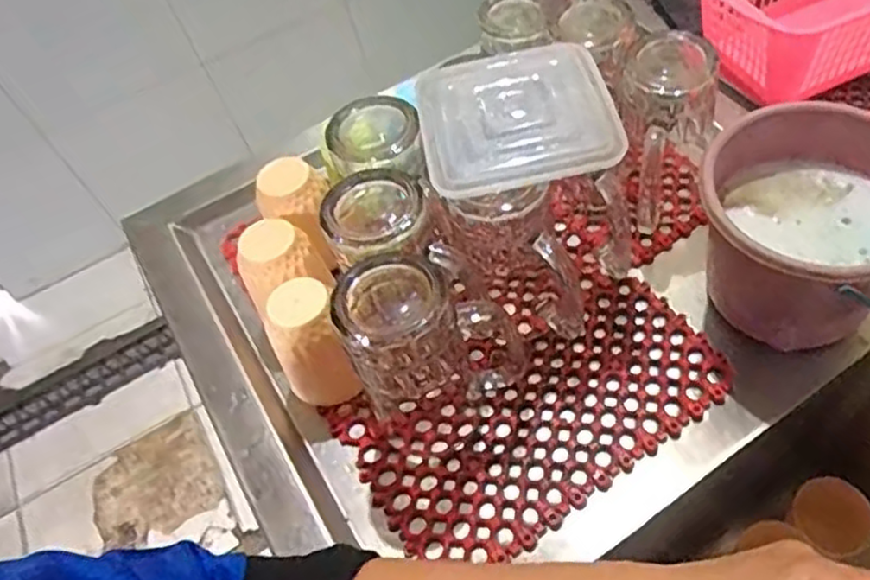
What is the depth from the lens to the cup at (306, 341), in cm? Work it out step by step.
Edges: (289, 279), (333, 406)
True span across the line of sight ≈ 10.9 cm
Span in pixels = √((333 - 289)² + (406 - 279)²) = 134 px
Focal length ≈ 690 px
Depth = focal length × true span / span in pixels = 690 × 10.9 / 134 = 56.1 cm
